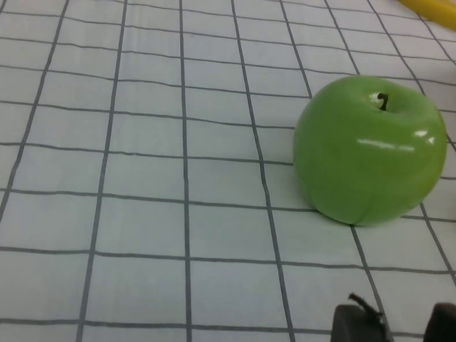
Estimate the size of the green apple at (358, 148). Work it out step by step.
True size: about 7.6 cm
Edges: (296, 128), (439, 176)
Size in pixels = sqrt((439 - 296)^2 + (176 - 128)^2) = 151 px
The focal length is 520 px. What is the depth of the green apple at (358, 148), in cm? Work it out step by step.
Depth = focal length * true size / size in pixels = 520 * 7.6 / 151 = 26.2 cm
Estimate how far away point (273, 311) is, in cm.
24.7
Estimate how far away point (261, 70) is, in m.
0.40
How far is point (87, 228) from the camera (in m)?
0.27
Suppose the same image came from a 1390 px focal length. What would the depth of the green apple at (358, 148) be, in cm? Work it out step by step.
Depth = focal length * true size / size in pixels = 1390 * 7.6 / 151 = 70.0 cm
